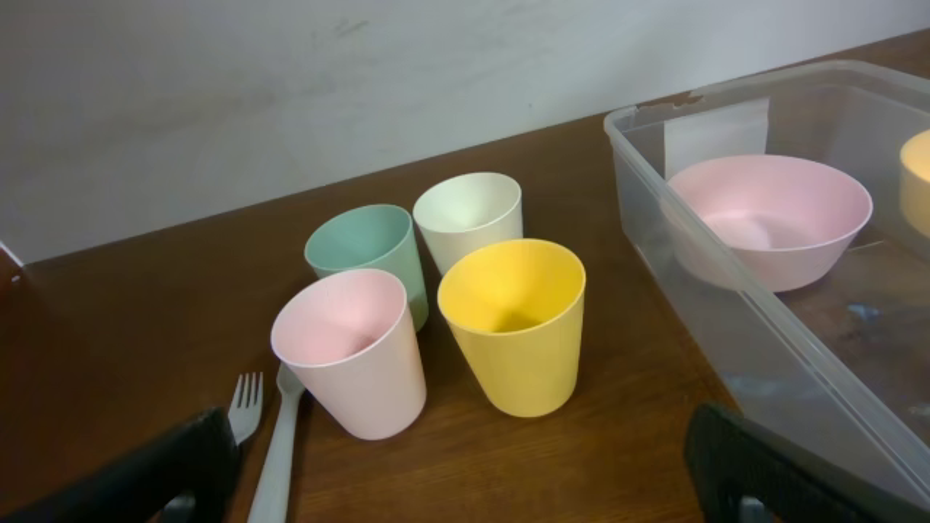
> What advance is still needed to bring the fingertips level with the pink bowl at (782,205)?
about 265 mm
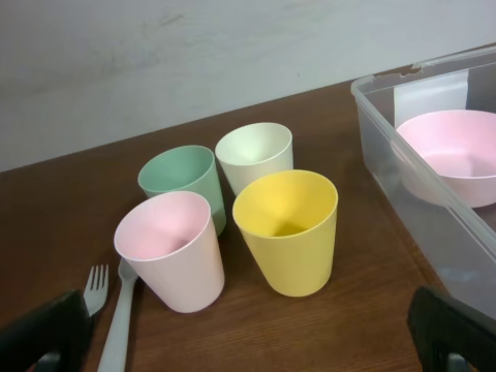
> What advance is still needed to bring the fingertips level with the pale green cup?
about 266 mm
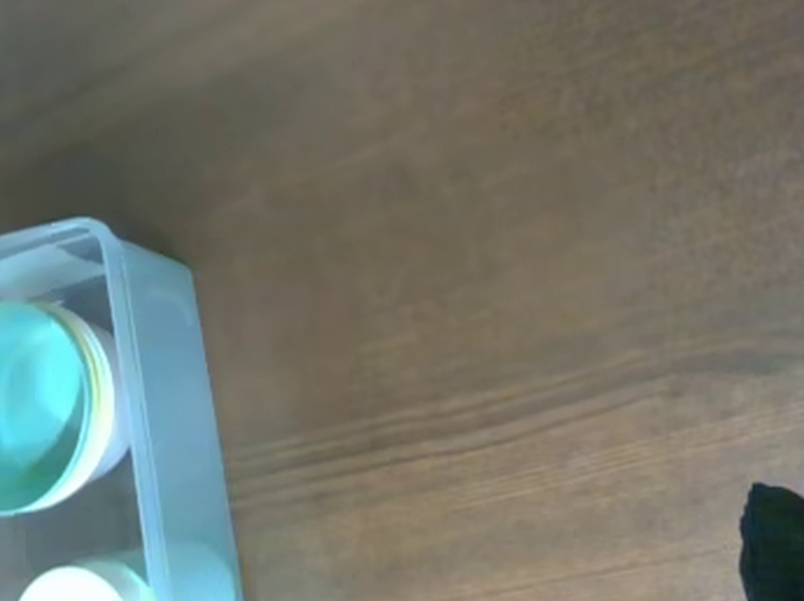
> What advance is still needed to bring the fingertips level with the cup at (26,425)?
about 314 mm
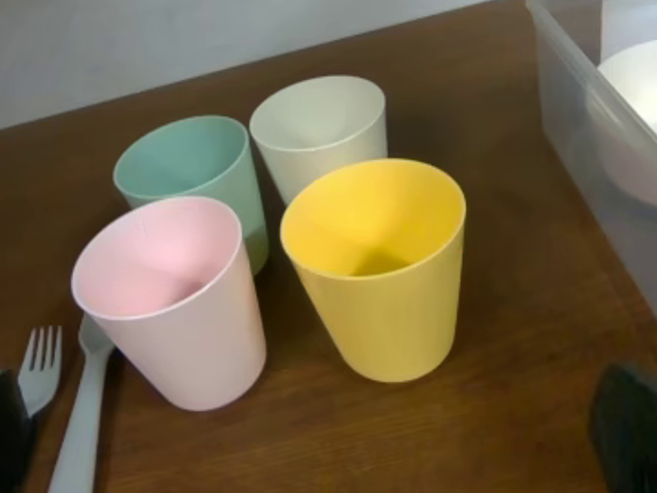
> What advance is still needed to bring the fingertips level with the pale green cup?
about 266 mm
